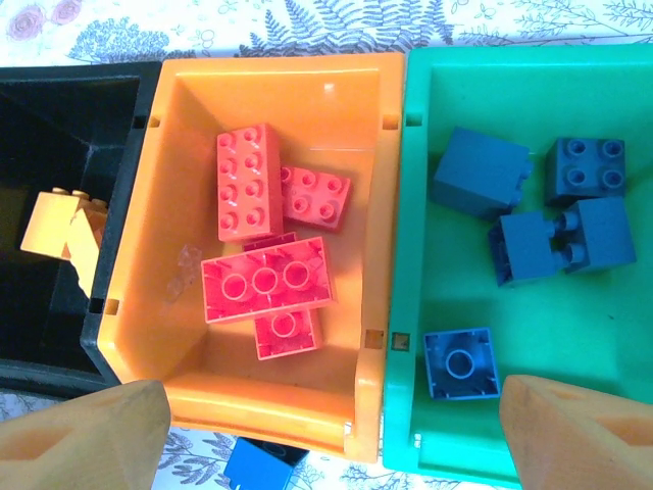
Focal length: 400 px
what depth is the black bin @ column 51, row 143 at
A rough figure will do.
262 millimeters.
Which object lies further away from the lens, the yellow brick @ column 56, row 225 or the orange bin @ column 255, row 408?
The yellow brick.
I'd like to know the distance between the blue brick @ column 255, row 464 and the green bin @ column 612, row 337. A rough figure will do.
188 millimeters.
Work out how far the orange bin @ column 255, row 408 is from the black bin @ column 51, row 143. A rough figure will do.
222 millimeters.
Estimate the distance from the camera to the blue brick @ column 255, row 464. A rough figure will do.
191 millimeters.
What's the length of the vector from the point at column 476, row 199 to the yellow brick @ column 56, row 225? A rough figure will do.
246 millimeters.
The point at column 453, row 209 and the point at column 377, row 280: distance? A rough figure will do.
96 millimeters.
